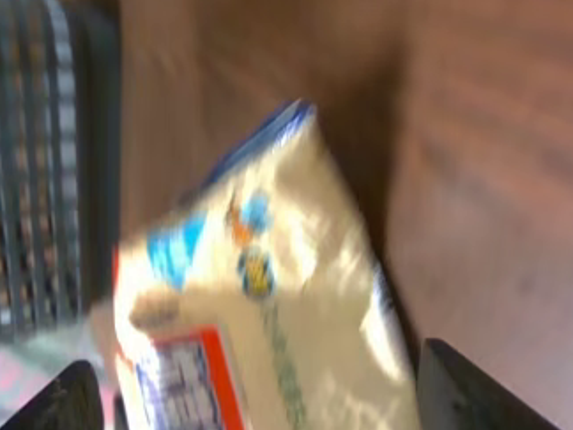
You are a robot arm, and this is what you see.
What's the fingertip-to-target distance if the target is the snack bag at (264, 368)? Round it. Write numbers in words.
eleven centimetres
